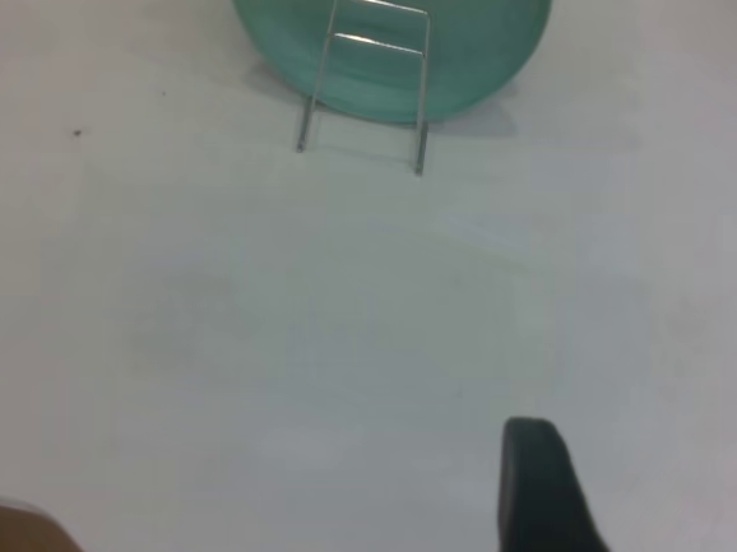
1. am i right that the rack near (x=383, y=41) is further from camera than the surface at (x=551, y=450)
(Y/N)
Y
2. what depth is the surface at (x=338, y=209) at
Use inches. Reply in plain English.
The camera sees the surface at (x=338, y=209) at a depth of 20.7 inches.
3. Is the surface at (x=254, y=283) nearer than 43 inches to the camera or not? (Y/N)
Y
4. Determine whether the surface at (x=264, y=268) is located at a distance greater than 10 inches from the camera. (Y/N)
Y
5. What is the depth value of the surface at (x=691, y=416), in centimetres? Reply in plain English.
Measured from the camera, the surface at (x=691, y=416) is 47.6 centimetres away.
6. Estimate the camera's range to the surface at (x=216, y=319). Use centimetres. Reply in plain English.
The range from the camera to the surface at (x=216, y=319) is 47.4 centimetres.
